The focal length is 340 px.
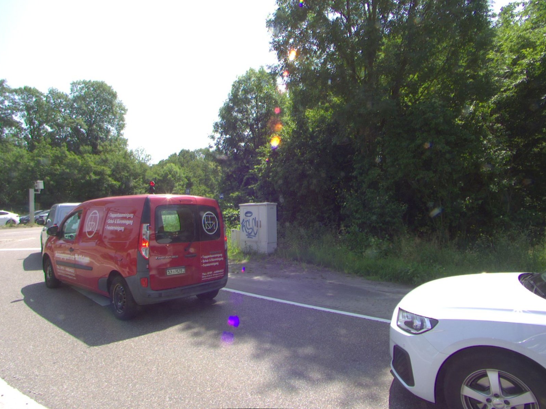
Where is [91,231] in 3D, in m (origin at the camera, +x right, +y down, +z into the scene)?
(-3.02, 0.44, 5.39)

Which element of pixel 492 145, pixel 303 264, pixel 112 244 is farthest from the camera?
pixel 492 145

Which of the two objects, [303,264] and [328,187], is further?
[328,187]

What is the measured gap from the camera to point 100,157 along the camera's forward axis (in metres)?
51.7

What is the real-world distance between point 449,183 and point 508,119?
3.04 m

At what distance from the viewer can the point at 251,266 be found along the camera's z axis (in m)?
9.24

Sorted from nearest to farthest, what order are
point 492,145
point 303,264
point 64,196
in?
point 303,264 < point 492,145 < point 64,196

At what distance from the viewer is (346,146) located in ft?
48.6

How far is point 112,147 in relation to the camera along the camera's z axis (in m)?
60.4

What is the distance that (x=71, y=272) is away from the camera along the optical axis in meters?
5.84

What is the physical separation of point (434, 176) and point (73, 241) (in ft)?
31.5

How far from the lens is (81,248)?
5.46 m

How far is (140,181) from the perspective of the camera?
56470mm

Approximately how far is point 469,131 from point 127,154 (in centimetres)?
5768

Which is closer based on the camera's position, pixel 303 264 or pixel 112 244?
pixel 112 244

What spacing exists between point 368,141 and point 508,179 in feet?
15.4

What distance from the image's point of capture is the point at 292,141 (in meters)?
13.5

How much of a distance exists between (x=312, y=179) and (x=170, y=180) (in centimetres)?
5539

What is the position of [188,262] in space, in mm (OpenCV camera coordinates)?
(-1249, 825, 4860)

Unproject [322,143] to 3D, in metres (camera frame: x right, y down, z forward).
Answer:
(2.03, -2.42, 14.09)

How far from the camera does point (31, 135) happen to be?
65.6m

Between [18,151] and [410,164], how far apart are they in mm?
61229

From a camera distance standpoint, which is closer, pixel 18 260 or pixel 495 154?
pixel 18 260
